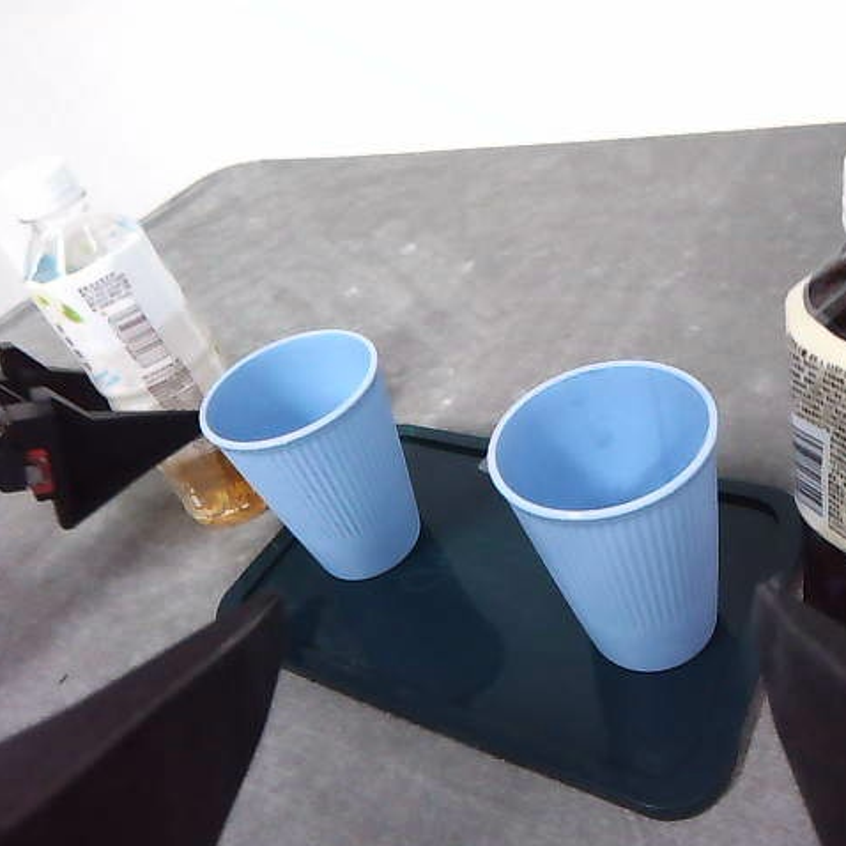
In the tool frame, the up-or-down offset from the tool line to the tray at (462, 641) is 15.2 centimeters down.
For the fingertips to be even with the label at (117, 310), the arm must advance 26.2 centimeters.
To line up with the blue cup at (604, 455), the gripper must shift right.
The horizontal offset in the image from the tool tip to the tray is 2.6 centimeters to the left.
The fingertips would come level with the blue cup at (604, 455) after a forward move of 20.2 centimeters.
